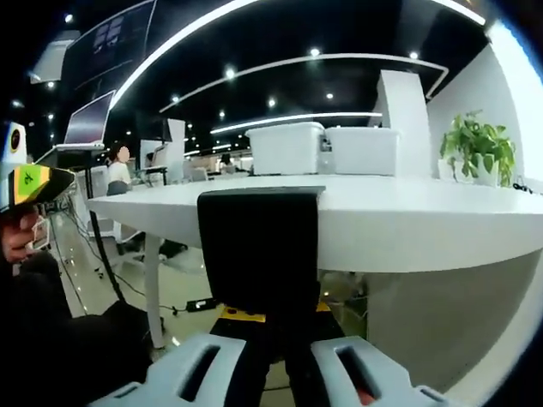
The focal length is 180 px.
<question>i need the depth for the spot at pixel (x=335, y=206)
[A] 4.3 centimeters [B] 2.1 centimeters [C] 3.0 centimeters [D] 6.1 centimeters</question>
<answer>[D]</answer>
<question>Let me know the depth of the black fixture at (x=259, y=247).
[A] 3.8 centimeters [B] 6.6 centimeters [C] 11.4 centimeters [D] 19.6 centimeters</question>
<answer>[B]</answer>
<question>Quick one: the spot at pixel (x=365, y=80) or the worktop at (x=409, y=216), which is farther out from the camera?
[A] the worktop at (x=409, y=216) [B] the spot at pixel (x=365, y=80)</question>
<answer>[B]</answer>
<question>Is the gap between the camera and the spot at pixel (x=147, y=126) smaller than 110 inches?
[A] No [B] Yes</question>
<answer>[B]</answer>
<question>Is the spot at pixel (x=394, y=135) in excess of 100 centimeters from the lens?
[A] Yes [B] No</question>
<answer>[B]</answer>
